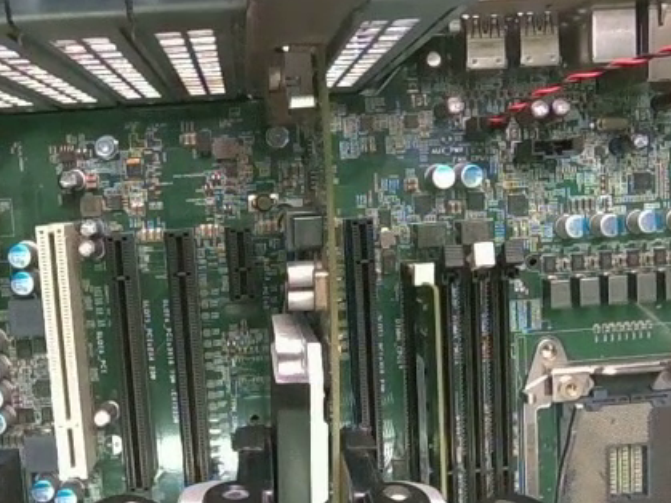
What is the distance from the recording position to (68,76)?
0.497 feet

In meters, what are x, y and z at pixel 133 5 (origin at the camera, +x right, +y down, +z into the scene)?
(-0.035, -0.042, 0.105)

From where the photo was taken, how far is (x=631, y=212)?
0.771ft

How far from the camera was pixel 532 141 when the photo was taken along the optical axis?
22.4 centimetres

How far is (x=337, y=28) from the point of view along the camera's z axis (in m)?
0.128

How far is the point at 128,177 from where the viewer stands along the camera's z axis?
209 millimetres

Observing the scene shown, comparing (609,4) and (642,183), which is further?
(642,183)

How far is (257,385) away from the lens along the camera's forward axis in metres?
0.222

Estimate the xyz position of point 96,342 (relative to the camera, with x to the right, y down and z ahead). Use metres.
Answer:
(-0.083, 0.031, 0.212)

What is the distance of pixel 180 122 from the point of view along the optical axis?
0.211 meters

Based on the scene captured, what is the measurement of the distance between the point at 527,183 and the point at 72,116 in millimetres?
159

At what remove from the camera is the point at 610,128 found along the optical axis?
0.759 feet

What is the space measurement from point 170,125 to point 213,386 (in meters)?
0.092

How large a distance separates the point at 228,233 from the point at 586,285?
128mm

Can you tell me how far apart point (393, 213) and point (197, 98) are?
3.06 inches

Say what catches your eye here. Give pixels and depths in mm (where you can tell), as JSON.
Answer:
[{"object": "motherboard", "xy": [197, 183], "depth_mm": 213}, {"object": "gpu", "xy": [306, 377]}]

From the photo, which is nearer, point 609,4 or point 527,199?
point 609,4

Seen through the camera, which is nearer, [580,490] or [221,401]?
[221,401]
